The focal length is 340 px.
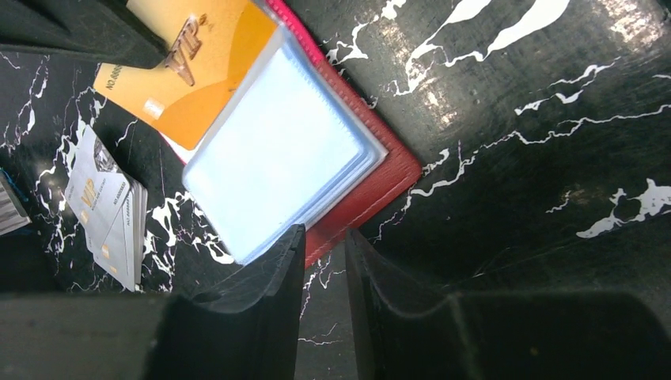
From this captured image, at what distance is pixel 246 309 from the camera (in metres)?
0.06

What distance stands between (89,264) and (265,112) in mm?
258

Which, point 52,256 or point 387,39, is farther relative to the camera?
point 52,256

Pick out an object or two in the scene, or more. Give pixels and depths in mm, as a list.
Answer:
- orange credit card (190, 72): 156 mm

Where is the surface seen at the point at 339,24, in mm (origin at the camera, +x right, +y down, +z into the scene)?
(4, -65, 131)

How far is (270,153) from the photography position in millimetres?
152

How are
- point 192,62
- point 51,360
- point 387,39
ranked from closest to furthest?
point 51,360 → point 387,39 → point 192,62

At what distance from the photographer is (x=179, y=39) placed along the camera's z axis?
14.9 cm

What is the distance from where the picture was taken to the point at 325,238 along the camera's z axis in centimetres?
15.3

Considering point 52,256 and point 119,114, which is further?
point 52,256

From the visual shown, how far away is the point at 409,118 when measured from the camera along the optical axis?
127 mm

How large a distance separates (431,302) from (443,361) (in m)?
0.03

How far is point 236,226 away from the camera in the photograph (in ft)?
0.56

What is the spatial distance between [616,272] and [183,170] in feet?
0.67

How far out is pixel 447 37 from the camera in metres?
0.11

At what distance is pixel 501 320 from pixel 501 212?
0.10m

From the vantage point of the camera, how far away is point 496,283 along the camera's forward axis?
4.96 inches

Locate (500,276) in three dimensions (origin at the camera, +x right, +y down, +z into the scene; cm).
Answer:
(6.3, 3.1, 12.5)
